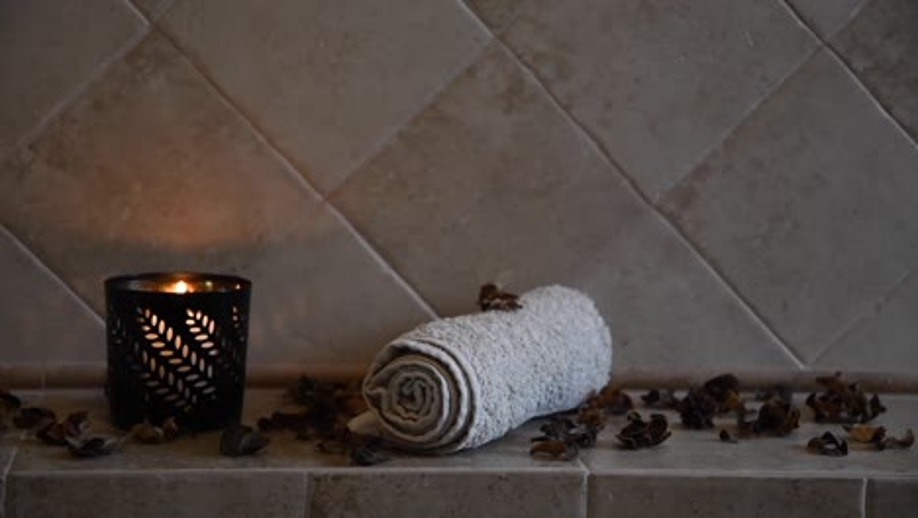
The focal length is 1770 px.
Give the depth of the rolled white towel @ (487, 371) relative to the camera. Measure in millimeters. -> About 1001 millimeters
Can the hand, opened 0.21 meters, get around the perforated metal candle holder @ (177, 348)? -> Yep
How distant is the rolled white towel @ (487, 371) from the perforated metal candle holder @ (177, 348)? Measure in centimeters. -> About 17.9 centimeters
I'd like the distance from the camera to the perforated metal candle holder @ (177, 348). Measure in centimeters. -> About 101.8 centimeters
